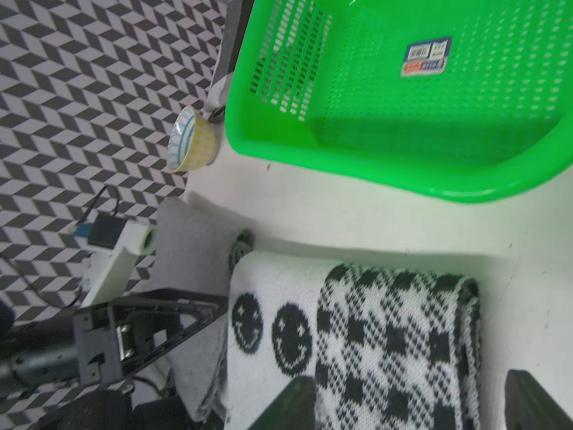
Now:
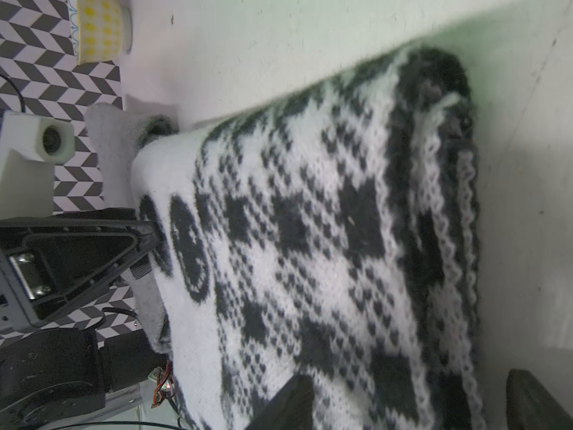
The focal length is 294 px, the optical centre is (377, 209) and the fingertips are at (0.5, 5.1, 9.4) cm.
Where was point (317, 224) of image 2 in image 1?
[414, 343]
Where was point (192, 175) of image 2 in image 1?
[318, 297]
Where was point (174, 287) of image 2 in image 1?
[252, 362]
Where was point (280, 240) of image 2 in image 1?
[387, 346]
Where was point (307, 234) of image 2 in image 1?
[406, 346]
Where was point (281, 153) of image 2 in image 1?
[395, 306]
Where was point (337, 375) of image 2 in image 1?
[409, 420]
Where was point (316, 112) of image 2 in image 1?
[416, 293]
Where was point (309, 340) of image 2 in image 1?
[395, 401]
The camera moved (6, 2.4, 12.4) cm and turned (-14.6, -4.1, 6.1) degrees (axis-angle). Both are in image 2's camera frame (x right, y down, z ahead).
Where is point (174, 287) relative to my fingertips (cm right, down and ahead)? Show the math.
Same point in image 1: (252, 362)
Lens distortion: small
Without the rotation = (252, 362) rotated by (14.6, 4.1, -6.1) degrees = (298, 284)
Disparity in x = 298 - 174 = 124 px
Pixels from centre = 298 - 377 = -79 px
Depth = (focal length × move right - pixels from centre × move ahead) / disparity = (294 × 6 - (-79) × 12.4) / 124 = (1764 - (-979.6)) / 124 = 2743.6 / 124 = 22.1 cm
Right of the camera ≈ -15.4 cm
Down from the camera ≈ 5.5 cm
From the fingertips = (right, down, depth) - fingertips = (-15.4, 5.5, 22.1) - (0.5, 5.1, 9.4) = (-15.9, 0.4, 12.7) cm
Between the fingers? no
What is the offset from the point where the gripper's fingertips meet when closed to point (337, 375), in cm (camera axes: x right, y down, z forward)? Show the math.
Same point in image 1: (409, 420)
Lens distortion: small
Without the rotation = (409, 420) rotated by (14.6, 4.1, -6.1) degrees = (441, 319)
Disparity in x = 441 - 337 = 104 px
Pixels from centre = 441 - 377 = 64 px
Depth = (focal length × move right - pixels from centre × move ahead) / disparity = (294 × 6 - 64 × 12.4) / 104 = (1764 - 793.6) / 104 = 970.4 / 104 = 9.3 cm
Right of the camera ≈ -1.3 cm
Down from the camera ≈ 4.9 cm
From the fingertips = (right, down, depth) - fingertips = (-1.3, 4.9, 9.3) - (0.5, 5.1, 9.4) = (-1.8, -0.2, -0.1) cm
Between the fingers? yes
